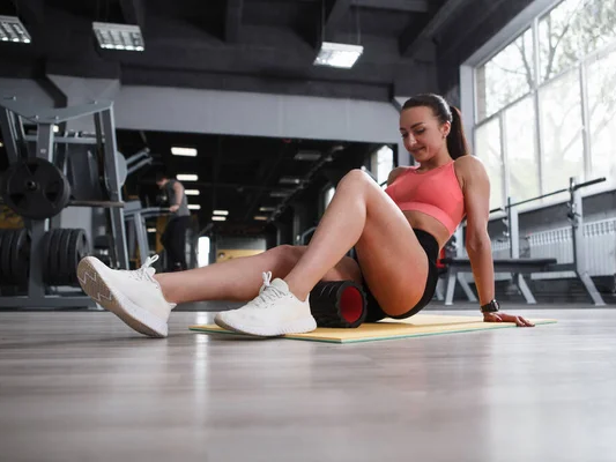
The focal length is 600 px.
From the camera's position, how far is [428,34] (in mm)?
6939

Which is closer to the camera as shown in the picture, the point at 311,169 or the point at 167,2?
the point at 167,2

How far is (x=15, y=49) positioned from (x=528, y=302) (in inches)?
247

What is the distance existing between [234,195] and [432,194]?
14.5 metres

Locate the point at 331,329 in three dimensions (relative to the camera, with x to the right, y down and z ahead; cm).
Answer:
(6, 26, 159)

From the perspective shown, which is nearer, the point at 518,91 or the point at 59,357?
the point at 59,357

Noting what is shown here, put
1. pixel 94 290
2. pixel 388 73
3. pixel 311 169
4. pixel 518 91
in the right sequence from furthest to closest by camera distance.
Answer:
1. pixel 311 169
2. pixel 388 73
3. pixel 518 91
4. pixel 94 290

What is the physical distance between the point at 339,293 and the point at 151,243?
2054cm

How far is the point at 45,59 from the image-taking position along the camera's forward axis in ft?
23.1

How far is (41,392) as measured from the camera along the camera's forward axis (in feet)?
2.31

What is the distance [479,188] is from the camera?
1.68m

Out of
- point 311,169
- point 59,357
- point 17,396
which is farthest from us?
point 311,169

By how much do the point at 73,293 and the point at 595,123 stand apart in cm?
465

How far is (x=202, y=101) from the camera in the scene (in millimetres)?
7476

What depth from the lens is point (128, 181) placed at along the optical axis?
12610 millimetres

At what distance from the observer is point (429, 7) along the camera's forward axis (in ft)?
22.1

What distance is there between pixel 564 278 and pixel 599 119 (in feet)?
4.87

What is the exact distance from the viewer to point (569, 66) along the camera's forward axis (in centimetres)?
547

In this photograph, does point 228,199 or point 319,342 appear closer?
point 319,342

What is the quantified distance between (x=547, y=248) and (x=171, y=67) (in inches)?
187

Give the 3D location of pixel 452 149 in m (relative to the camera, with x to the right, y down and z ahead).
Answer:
(0.45, -0.25, 1.85)

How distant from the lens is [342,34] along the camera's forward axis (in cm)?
727

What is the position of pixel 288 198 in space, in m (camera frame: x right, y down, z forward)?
(-0.50, -0.85, 15.42)
